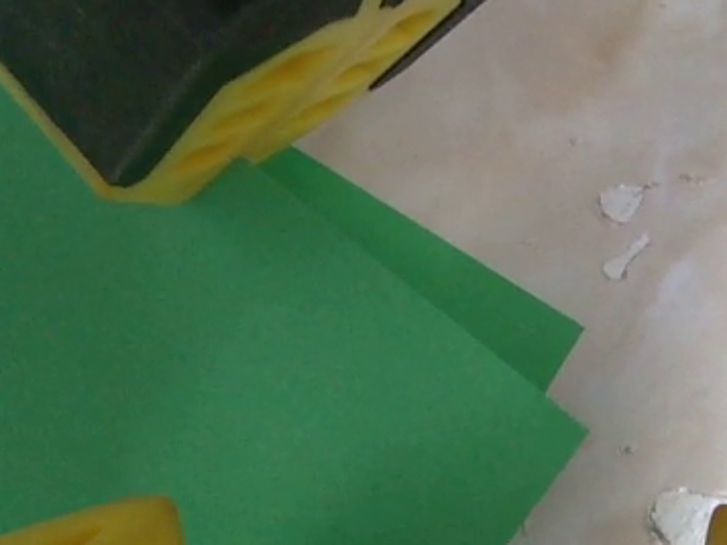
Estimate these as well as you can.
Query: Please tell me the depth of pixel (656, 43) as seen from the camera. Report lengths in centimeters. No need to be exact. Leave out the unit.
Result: 14
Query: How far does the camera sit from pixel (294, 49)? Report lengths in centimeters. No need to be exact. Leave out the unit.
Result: 8
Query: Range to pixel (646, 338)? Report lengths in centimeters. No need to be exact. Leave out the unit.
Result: 14
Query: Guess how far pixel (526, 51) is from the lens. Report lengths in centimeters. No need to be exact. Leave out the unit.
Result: 15
